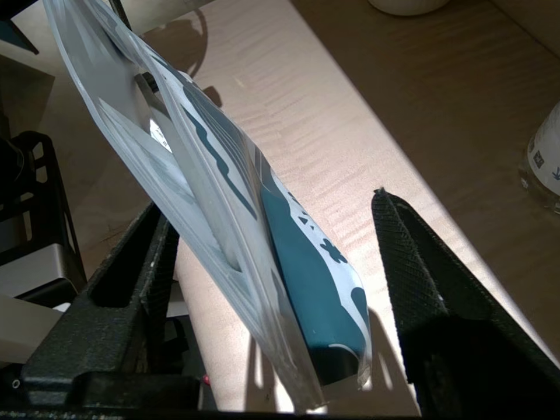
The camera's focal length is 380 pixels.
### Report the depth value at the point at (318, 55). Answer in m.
About 0.365 meters.

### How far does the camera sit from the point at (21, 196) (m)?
About 0.524 meters.

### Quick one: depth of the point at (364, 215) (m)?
About 0.290 meters.

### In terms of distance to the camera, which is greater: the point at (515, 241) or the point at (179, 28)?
The point at (179, 28).

